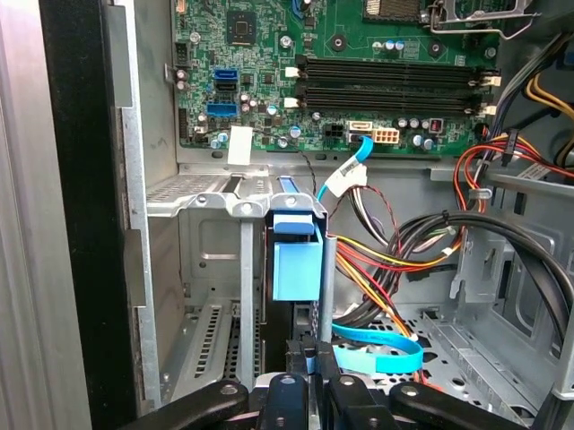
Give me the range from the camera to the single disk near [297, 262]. 0.152m
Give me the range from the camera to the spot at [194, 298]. 0.315m
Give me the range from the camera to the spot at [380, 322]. 0.292m
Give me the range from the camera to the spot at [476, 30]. 0.254m
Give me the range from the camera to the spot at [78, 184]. 0.122m
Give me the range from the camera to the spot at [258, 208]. 0.144m
